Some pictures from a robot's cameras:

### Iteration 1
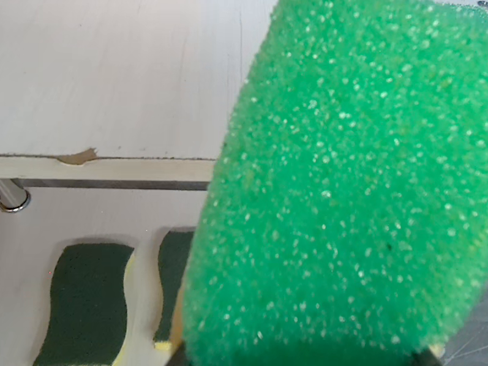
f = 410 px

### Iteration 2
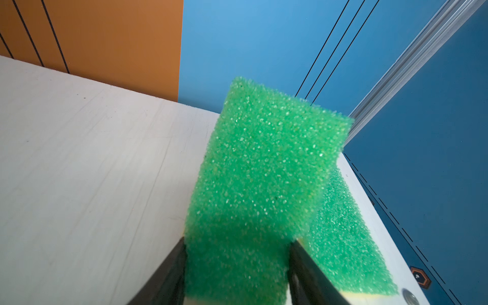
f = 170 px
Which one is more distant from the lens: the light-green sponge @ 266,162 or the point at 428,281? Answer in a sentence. The point at 428,281 is further.
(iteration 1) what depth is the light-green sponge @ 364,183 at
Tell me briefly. About 84 mm.
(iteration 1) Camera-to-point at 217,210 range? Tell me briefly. Approximately 92 mm.
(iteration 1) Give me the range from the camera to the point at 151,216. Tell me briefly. Somewhere near 521 mm.
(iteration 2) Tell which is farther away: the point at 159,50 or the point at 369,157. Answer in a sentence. The point at 369,157 sits farther back.
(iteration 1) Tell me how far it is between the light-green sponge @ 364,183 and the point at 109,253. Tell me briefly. Around 421 mm.
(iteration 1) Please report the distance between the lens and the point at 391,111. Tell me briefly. 82 mm.
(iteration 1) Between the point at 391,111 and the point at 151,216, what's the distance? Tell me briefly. Close to 462 mm.
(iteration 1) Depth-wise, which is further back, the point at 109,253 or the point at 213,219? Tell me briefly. The point at 109,253, I'd say.
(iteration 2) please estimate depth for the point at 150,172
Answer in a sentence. I'd estimate 146 mm.
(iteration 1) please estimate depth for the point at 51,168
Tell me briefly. Depth: 206 mm.
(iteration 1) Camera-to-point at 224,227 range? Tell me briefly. Maybe 91 mm.
